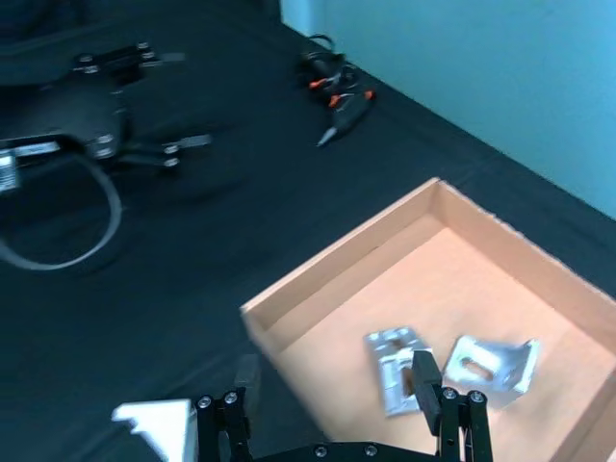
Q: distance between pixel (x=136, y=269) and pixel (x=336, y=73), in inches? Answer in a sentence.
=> distance from pixel (x=136, y=269) to pixel (x=336, y=73) is roughly 11.6 inches
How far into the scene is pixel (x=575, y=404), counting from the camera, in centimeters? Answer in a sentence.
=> From the viewpoint of this photo, pixel (x=575, y=404) is 25.2 centimeters away.
